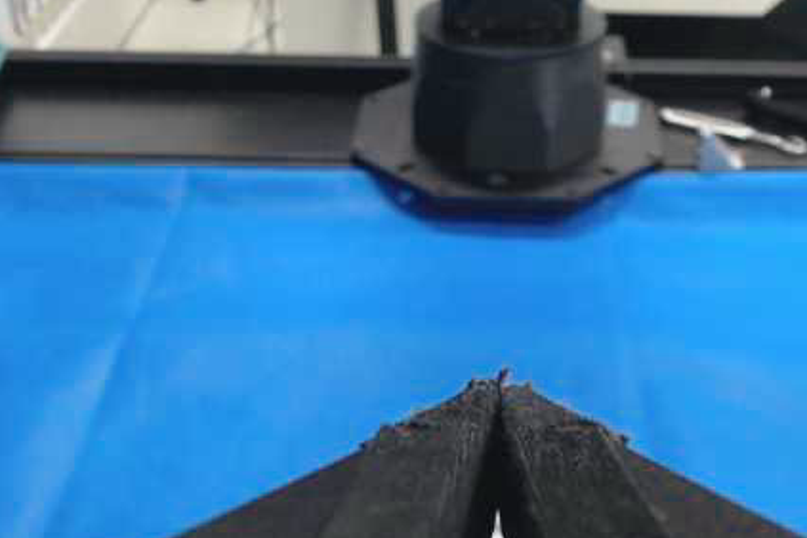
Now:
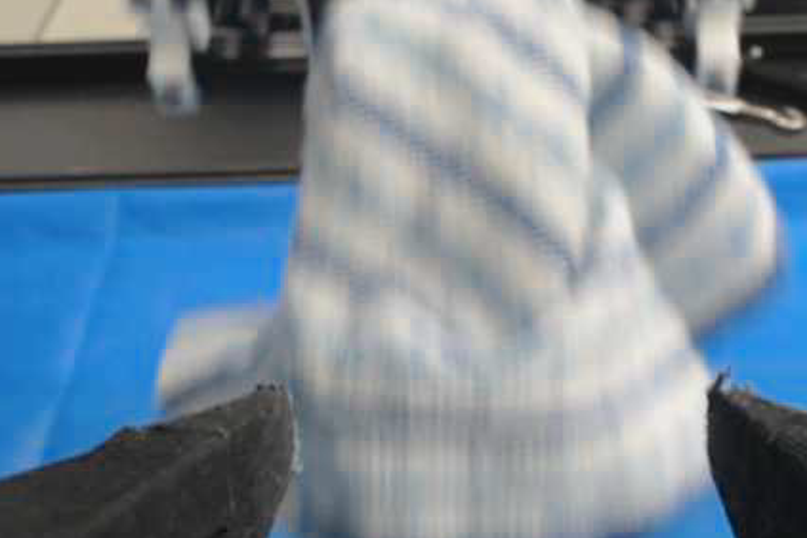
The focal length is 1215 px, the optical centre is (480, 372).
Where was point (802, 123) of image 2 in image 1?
[805, 149]
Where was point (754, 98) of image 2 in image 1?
[762, 127]
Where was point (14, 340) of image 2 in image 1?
[89, 280]
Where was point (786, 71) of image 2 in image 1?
[793, 107]
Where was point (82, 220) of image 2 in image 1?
[153, 189]
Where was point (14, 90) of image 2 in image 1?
[91, 90]
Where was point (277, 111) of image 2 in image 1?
[330, 117]
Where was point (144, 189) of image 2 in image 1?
[209, 168]
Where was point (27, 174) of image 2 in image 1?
[103, 153]
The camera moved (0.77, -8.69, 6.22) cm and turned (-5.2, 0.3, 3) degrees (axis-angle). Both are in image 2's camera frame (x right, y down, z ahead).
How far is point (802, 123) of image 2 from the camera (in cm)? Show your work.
Same point in image 1: (805, 149)
Lens distortion: small
Without the rotation = (805, 149) rotated by (5.2, -0.3, -3) degrees = (790, 16)
Parallax in y = 16 - 123 = -107 px
Pixels from centre = 16 - 372 = -356 px
Depth = (focal length · move down - pixels from centre · move ahead) / parallax = (1215 · (-8.69) - (-356) · 6.22) / (-107) = (-10558.35 - (-2214.32)) / (-107) = -8344.03 / (-107) = 78.0 cm
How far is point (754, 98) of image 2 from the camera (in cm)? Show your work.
Same point in image 1: (762, 127)
Lens distortion: small
Without the rotation = (762, 127) rotated by (5.2, -0.3, -3) degrees = (745, -5)
Parallax in y = -5 - 98 = -103 px
Pixels from centre = -5 - 372 = -377 px
Depth = (focal length · move down - pixels from centre · move ahead) / parallax = (1215 · (-8.69) - (-377) · 6.22) / (-103) = (-10558.35 - (-2344.94)) / (-103) = -8213.41 / (-103) = 79.7 cm
